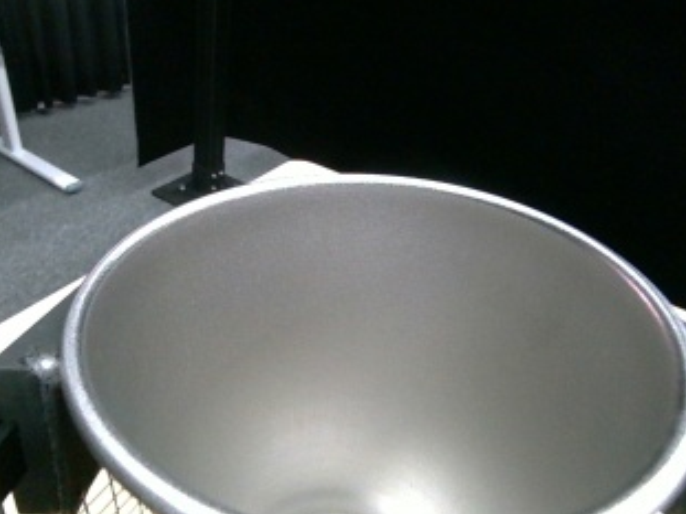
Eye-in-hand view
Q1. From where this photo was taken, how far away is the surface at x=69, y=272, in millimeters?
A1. 1295

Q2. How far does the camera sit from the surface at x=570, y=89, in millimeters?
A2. 775

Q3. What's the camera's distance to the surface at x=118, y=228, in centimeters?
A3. 149.1

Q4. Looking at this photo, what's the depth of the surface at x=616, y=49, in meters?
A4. 0.725

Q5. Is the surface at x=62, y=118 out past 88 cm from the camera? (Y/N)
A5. Y

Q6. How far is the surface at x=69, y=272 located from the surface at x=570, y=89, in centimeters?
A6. 127.9

